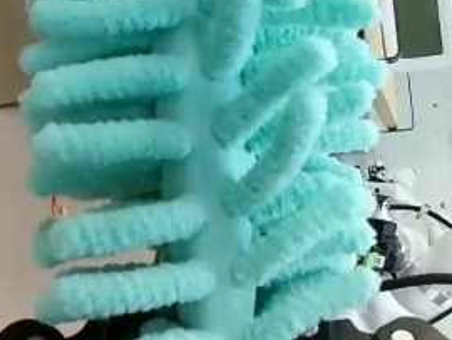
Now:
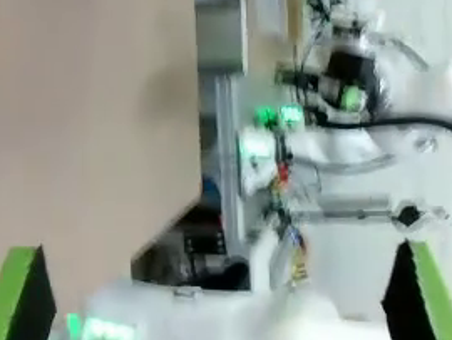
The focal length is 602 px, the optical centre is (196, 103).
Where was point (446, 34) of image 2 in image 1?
out of view
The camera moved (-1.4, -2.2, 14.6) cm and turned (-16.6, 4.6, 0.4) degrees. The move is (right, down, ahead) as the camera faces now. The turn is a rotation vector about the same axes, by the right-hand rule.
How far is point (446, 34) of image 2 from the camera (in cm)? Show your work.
Match in image 1: out of view, so can't triangulate
Depth ≈ 358.2 cm
